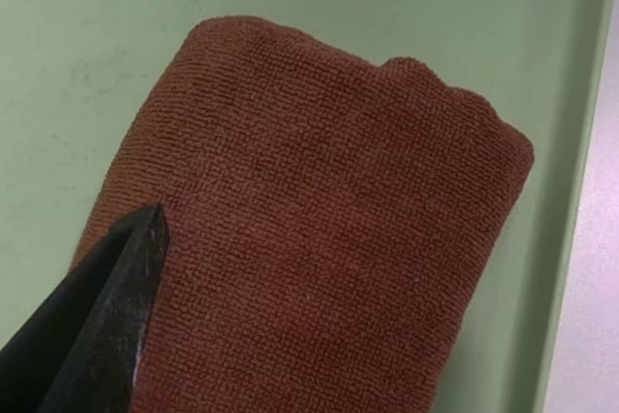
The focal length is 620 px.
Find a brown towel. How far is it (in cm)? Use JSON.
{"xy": [333, 168], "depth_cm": 13.4}
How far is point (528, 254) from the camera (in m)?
0.184
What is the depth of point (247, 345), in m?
0.123
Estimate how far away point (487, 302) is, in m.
0.180
